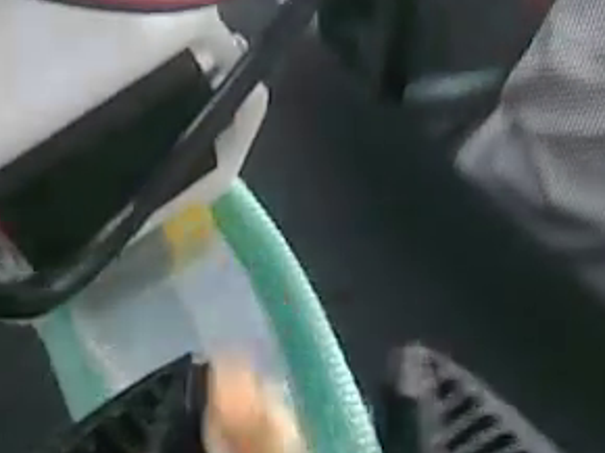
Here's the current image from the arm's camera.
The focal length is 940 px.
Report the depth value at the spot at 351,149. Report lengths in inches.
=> About 20 in.
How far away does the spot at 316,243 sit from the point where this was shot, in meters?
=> About 0.43 m.
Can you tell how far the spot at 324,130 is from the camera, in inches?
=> About 20 in.
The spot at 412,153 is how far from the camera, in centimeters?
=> About 52 cm.
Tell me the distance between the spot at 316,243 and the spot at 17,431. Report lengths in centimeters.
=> About 17 cm.
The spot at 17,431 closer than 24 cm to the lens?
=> No.
